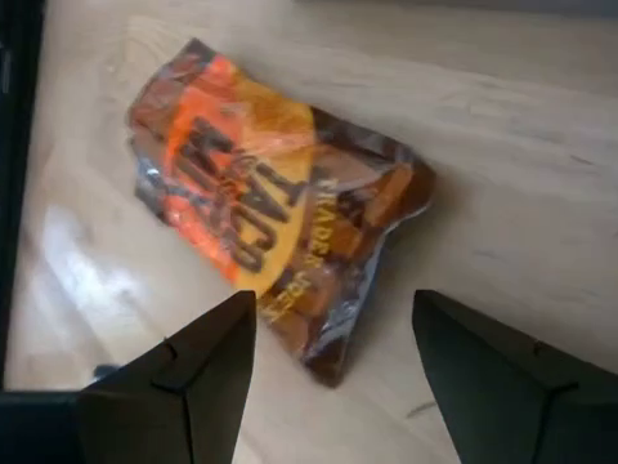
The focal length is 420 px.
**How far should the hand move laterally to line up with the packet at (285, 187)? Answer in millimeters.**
Roughly 13 millimeters to the left for the packet at (285, 187).

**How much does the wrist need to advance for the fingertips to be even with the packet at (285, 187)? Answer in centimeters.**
Something like 2.6 centimeters.

